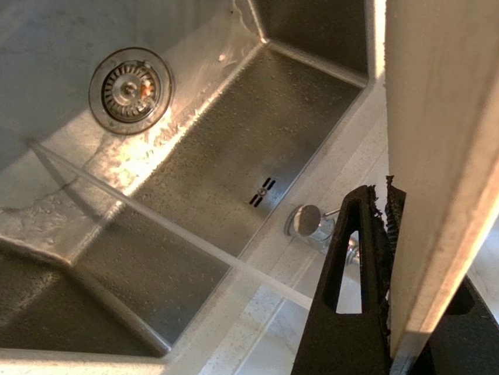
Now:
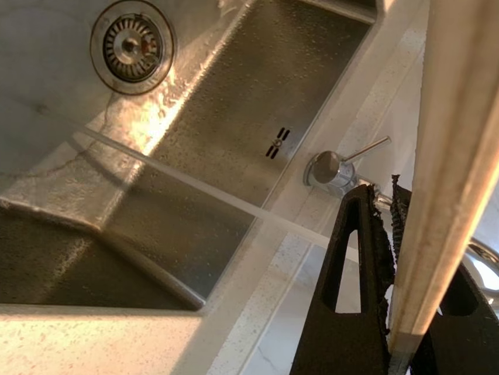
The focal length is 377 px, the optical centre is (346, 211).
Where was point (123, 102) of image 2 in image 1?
[113, 141]
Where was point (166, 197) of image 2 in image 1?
[144, 236]
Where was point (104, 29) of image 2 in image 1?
[106, 72]
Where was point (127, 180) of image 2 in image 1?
[107, 216]
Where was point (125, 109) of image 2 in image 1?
[115, 147]
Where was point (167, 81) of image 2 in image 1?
[160, 123]
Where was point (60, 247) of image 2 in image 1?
[25, 282]
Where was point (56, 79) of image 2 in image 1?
[50, 115]
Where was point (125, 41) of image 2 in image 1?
[124, 85]
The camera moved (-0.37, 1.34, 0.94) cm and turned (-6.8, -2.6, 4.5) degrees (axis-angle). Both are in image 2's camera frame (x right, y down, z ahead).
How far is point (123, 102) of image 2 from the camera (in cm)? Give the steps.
Same point in image 1: (113, 141)
Lens distortion: small
Without the rotation = (113, 141) rotated by (6.8, 2.6, -4.5) degrees = (124, 114)
Shift in y = 114 - 102 = 12 px
Pixels from centre = 114 - 211 = -97 px
Depth = (focal length · move down - pixels from centre · move ahead) / shift = (377 · 1.34 - (-97) · 0.94) / 12 = (505.18 - (-91.18)) / 12 = 596.36 / 12 = 49.7 cm
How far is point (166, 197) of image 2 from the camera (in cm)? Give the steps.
Same point in image 1: (144, 236)
Lens distortion: small
Without the rotation = (144, 236) rotated by (6.8, 2.6, -4.5) degrees = (167, 206)
Shift in y = 206 - 197 = 9 px, too small to triangulate
Depth by eye ≈ 54.0 cm
